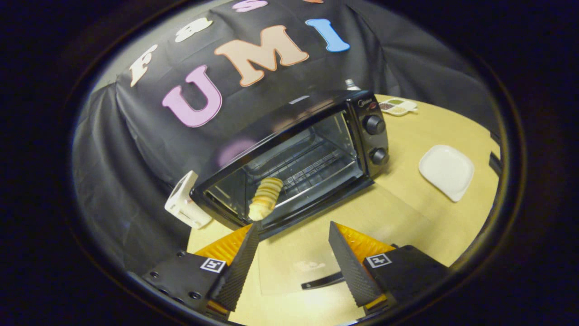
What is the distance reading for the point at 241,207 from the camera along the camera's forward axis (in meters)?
0.243

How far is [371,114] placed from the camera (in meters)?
0.182

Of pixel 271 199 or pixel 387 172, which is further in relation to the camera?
pixel 387 172

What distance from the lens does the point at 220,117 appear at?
561 mm

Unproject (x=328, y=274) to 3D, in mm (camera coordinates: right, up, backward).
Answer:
(54, -186, -168)

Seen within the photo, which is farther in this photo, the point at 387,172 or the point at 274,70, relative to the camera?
the point at 274,70

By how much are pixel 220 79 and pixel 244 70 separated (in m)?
0.110

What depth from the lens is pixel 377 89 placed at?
60.9cm

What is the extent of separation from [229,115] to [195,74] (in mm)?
306

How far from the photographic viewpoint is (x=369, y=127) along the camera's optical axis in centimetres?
18.7

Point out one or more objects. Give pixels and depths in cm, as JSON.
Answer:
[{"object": "counter", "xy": [407, 217], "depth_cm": 17.8}, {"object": "food", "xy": [265, 198], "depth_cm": 23.2}]

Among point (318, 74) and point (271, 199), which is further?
point (318, 74)

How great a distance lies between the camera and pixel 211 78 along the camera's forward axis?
0.443 metres

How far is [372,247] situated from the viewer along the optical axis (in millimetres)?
82

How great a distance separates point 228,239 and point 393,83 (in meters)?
1.058

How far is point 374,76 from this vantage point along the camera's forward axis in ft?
1.829

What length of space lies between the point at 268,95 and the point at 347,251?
25.59 inches

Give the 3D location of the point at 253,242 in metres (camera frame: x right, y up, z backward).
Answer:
(-0.037, -0.079, -0.118)
